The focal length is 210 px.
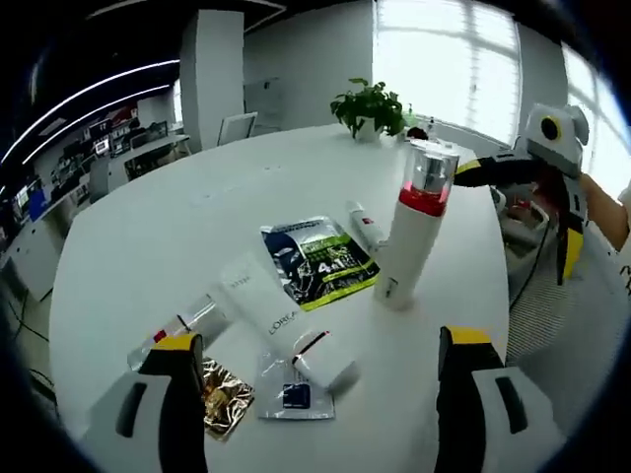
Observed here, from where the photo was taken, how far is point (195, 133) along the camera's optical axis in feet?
6.888

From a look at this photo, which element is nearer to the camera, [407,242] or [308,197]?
[407,242]

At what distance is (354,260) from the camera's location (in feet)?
0.866

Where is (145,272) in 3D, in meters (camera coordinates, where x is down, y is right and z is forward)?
(0.055, -0.262, 0.227)

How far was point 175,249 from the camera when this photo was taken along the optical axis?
0.272 m

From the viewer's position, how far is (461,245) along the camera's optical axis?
0.295 meters

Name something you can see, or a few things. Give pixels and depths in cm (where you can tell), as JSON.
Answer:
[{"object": "round white table", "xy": [148, 246], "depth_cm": 27.2}, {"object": "red band", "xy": [422, 202]}]

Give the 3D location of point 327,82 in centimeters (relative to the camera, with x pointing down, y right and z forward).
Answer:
(-197.1, 9.8, 215.2)

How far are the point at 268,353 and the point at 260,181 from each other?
1.327ft

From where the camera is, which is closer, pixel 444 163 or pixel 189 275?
pixel 444 163

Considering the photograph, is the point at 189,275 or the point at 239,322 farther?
the point at 189,275

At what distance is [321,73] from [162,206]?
2708mm

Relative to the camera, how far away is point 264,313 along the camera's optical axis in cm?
19.7

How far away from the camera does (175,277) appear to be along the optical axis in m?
0.228

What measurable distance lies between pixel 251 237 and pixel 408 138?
49.52 inches

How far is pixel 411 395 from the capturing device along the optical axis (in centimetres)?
12.8

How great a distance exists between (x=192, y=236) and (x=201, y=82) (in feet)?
8.618

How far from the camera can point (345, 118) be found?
0.901 m
